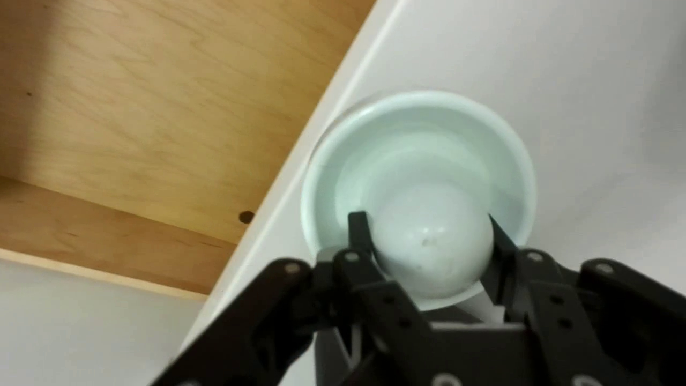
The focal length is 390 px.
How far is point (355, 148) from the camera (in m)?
0.16
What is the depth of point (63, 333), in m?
0.38
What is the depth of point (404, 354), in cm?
7.6
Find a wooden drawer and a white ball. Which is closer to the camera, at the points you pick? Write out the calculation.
Wooden drawer: pixel (161, 108), depth ≈ 38.2 cm
White ball: pixel (431, 246), depth ≈ 13.0 cm
Compare the depths: 13.0 < 38.2
Closer to the camera: white ball
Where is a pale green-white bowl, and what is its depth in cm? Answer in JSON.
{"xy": [320, 172], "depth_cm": 16.2}
